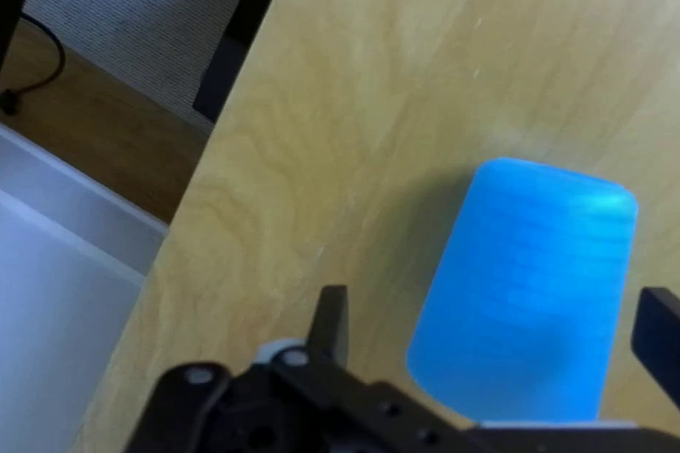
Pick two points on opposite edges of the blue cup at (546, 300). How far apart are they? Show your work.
Physical span ≈ 6.3 cm
Edge pixels: (435, 276), (618, 316)
Span in pixels = √((618 - 435)² + (316 - 276)²) = 187 px
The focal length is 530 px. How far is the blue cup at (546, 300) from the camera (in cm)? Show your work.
Depth = focal length × physical span / span in pixels = 530 × 6.3 / 187 = 17.9 cm
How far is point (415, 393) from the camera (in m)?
0.270
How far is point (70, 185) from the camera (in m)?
1.068
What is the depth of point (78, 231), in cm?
99.1
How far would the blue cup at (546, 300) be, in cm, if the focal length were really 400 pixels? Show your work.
Depth = focal length × physical span / span in pixels = 400 × 6.3 / 187 = 13.5 cm
